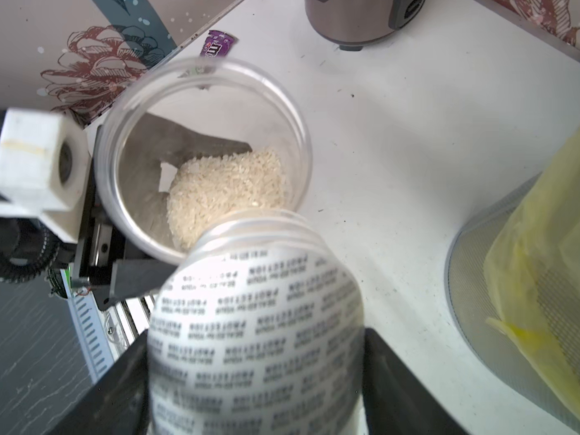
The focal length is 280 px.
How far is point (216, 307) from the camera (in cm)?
7.2
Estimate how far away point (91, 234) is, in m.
0.175
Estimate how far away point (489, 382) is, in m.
0.319
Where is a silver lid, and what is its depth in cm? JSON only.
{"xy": [255, 326], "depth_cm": 7.0}
